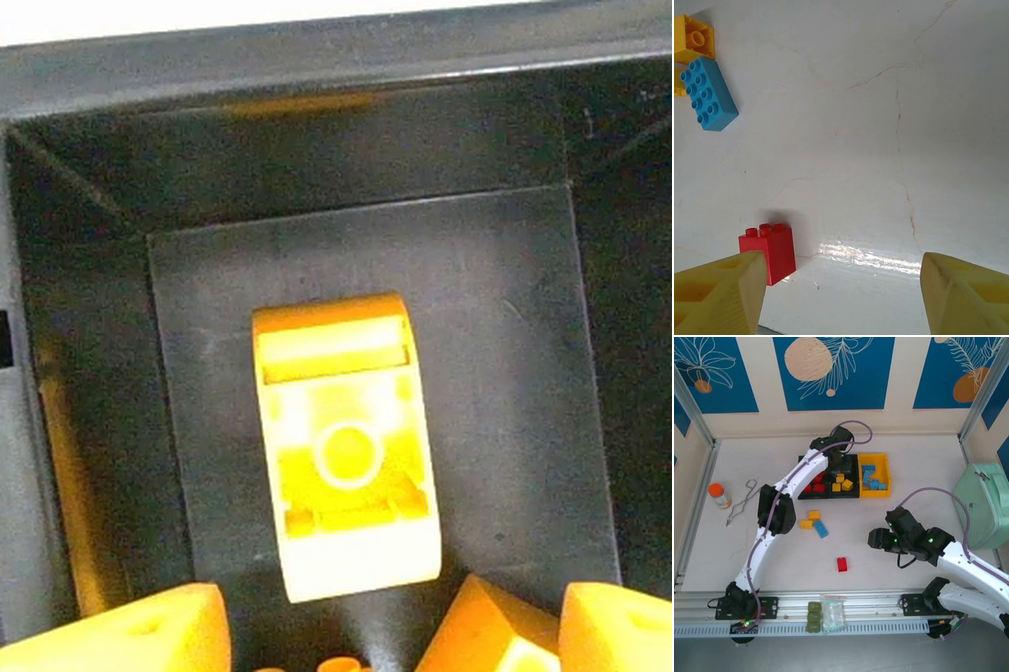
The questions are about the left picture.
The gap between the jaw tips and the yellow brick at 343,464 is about 5.2 cm.
